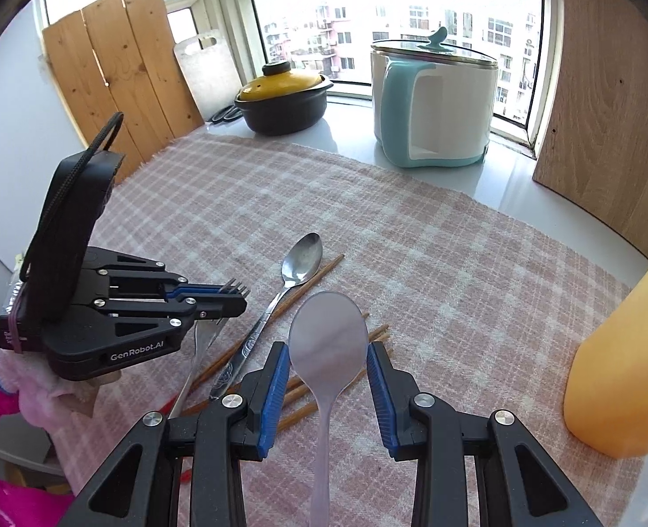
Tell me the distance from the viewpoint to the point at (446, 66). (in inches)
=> 8.0 inches.
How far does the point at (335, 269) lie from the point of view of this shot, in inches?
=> 9.3 inches.
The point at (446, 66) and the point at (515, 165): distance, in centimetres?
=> 20.2 centimetres.
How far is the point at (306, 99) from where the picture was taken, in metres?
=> 0.372 metres.
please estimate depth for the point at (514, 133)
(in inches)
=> 13.6 inches.
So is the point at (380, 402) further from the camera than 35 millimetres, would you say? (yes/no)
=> Yes.
